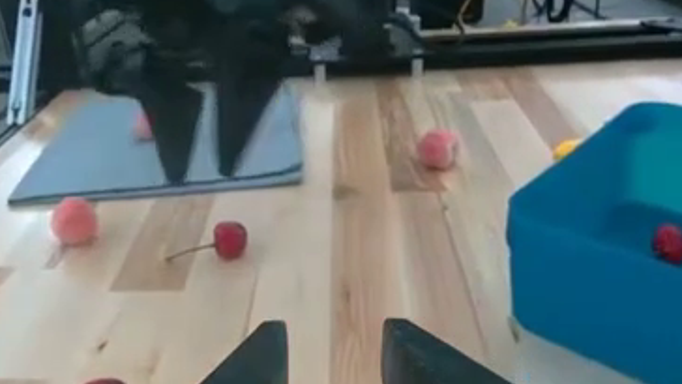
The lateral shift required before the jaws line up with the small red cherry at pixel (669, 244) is 20.5 cm to the right.
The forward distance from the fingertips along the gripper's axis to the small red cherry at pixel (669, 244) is 21.4 cm.
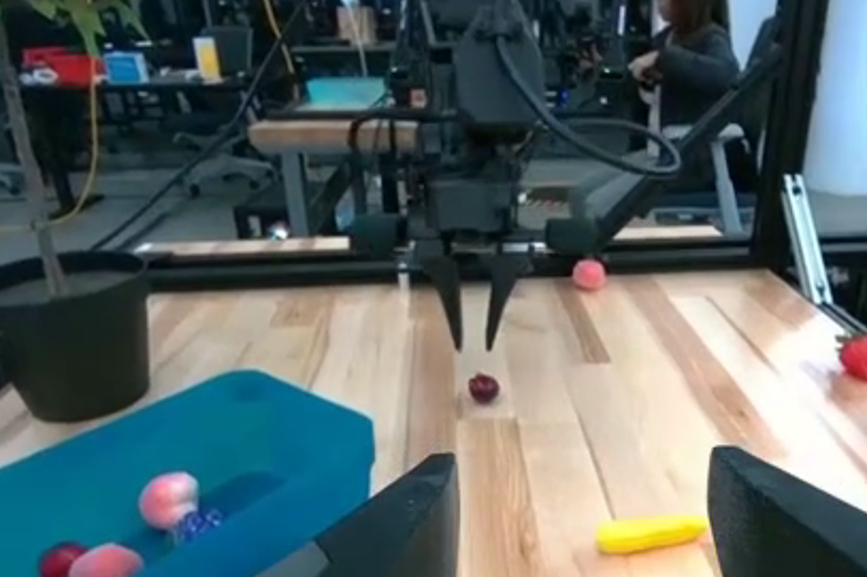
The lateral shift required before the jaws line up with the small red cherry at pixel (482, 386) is 3.7 cm to the left.
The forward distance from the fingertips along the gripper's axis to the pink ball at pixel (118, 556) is 18.5 cm.
